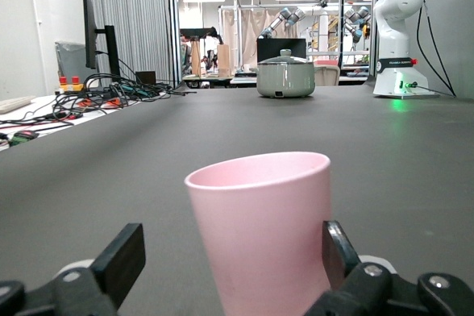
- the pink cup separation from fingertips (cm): 3.9
